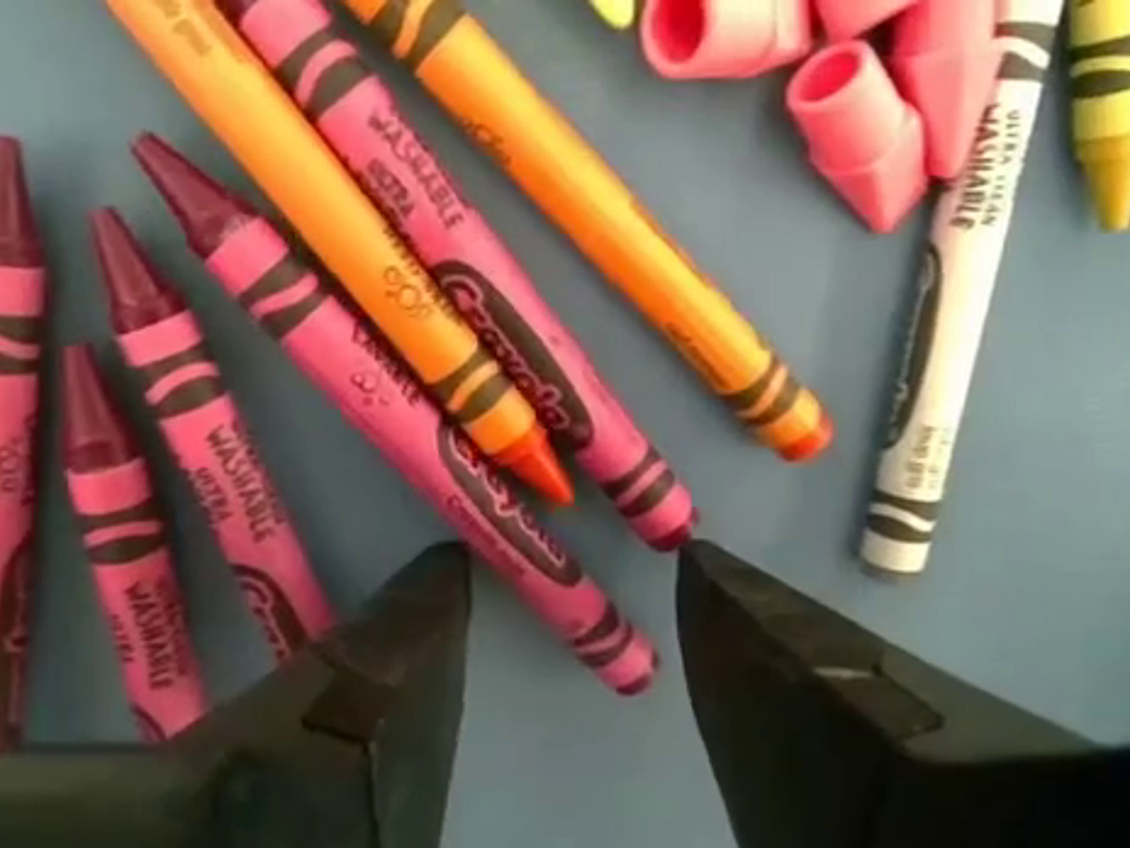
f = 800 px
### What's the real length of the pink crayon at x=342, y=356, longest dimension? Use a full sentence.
Lengthwise, the pink crayon at x=342, y=356 comes in at around 0.091 meters.

